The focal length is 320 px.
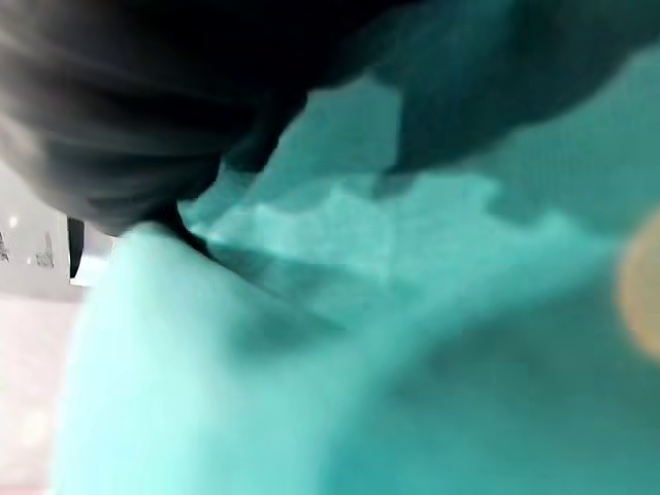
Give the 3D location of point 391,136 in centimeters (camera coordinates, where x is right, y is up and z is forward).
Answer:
(1.8, 3.1, 7.9)

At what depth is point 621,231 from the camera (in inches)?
2.39

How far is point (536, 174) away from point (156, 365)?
0.089m

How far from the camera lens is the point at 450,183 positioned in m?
0.072

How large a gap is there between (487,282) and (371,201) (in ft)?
0.099

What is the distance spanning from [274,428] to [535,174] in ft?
0.233

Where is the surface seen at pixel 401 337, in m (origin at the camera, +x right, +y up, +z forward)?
(0.017, -0.015, 0.065)

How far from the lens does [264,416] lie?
5.6 centimetres

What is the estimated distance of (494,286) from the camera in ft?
0.213

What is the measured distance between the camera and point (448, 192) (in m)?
0.072

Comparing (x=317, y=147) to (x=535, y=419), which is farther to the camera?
(x=317, y=147)

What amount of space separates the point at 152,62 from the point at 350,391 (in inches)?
2.60

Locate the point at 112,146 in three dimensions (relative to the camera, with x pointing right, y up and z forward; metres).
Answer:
(-0.041, 0.024, 0.066)

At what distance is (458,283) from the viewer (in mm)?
66

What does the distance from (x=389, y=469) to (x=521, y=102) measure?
0.077 m

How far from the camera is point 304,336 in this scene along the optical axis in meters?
0.066

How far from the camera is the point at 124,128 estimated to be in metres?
0.062

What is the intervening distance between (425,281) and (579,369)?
0.097 feet

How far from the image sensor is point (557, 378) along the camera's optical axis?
57mm
